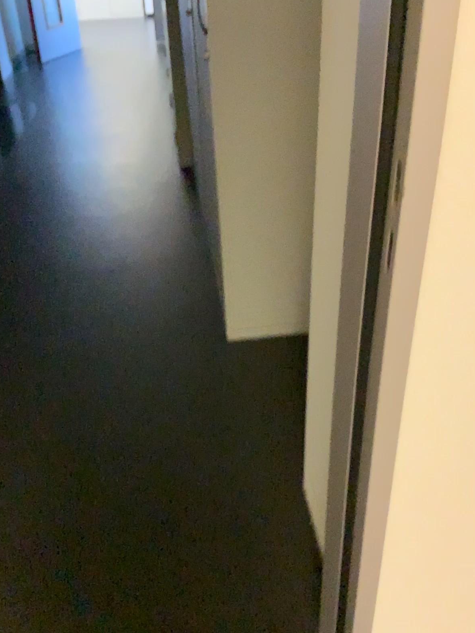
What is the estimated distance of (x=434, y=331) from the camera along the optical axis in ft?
2.67

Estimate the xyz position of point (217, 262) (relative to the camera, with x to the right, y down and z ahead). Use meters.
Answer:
(-0.07, -0.19, 2.30)

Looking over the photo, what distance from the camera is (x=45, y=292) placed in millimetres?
2738

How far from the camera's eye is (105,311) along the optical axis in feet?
8.52

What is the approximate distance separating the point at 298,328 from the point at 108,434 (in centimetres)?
83

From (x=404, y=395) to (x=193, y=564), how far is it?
906 millimetres

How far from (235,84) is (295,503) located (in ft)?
3.91

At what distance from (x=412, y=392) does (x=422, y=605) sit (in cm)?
44

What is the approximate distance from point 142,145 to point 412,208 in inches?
167

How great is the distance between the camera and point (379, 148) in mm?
718

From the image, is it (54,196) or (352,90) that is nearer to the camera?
(352,90)

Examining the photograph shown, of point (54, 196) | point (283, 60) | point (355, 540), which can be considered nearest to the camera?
point (355, 540)

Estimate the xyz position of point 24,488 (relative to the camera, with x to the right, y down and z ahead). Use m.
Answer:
(-0.58, 0.47, 1.76)

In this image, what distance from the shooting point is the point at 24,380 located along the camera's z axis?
7.28 feet

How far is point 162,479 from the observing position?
175cm

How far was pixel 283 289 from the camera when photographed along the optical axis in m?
2.31

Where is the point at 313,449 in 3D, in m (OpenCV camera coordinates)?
(0.15, 0.27, 1.29)

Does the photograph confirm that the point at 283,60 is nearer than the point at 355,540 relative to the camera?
No

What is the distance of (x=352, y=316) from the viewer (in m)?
0.86

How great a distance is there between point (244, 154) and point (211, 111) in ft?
0.52

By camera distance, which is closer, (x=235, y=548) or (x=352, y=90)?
(x=352, y=90)

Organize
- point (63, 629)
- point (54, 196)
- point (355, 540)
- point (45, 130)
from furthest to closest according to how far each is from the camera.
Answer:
1. point (45, 130)
2. point (54, 196)
3. point (63, 629)
4. point (355, 540)

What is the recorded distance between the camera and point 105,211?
3562 mm
